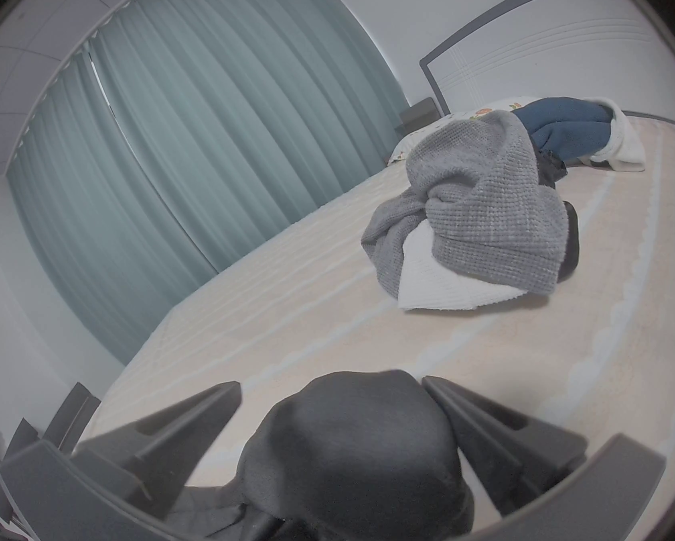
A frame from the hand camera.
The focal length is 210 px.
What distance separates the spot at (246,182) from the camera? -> 112.9 cm
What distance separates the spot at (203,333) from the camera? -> 38.5 cm
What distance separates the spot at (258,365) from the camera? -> 21.0 cm
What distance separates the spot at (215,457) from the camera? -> 12.2 cm
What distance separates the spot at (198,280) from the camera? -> 125.7 cm
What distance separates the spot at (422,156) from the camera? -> 18.5 cm
